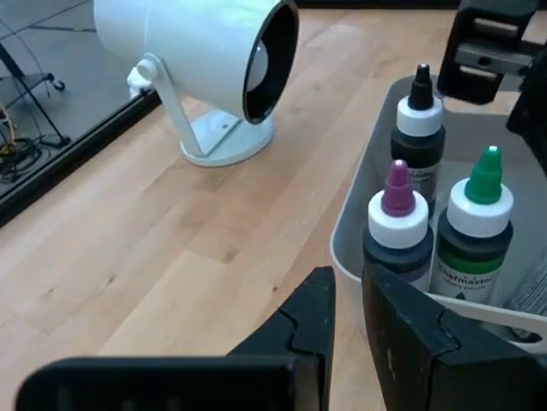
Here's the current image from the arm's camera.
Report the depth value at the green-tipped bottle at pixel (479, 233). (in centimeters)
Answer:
around 15.7 centimeters
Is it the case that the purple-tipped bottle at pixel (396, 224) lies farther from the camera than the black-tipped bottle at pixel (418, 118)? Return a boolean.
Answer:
false
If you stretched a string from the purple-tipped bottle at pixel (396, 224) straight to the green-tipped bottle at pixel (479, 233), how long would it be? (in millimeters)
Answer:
around 38 millimeters
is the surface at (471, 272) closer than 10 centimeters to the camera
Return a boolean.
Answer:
false
